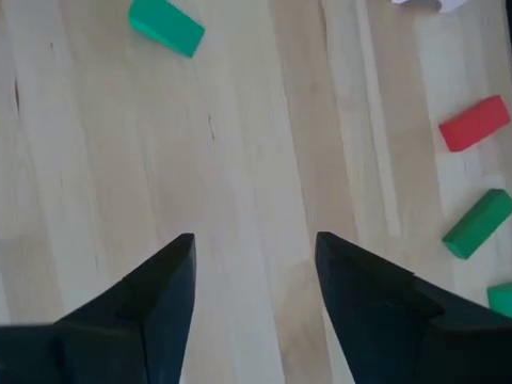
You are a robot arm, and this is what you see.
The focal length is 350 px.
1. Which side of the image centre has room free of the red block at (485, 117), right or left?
Left.
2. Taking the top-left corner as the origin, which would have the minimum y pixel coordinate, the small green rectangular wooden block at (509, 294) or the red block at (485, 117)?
The red block.
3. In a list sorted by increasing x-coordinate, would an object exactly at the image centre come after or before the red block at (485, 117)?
Before.
